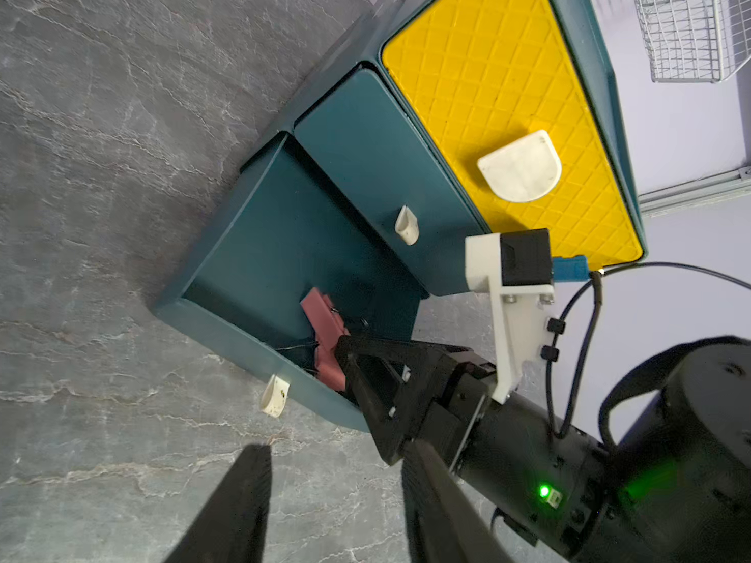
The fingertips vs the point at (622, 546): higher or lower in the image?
The fingertips are higher in the image.
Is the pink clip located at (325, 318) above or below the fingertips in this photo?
In the photo, the pink clip located at (325, 318) is above the fingertips.
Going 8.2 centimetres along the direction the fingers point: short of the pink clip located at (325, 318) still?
Yes
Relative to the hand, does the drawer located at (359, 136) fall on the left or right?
The drawer located at (359, 136) is positioned to the gripper's right.
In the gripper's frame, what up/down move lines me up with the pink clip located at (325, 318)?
In the gripper's frame, the vertical correction needed to align with the pink clip located at (325, 318) is 7.9 centimetres down.
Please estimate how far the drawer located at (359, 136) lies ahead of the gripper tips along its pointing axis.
Measured along the approach axis, the fingertips are short of the drawer located at (359, 136) by 15.7 centimetres.
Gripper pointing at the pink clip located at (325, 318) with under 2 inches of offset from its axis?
No
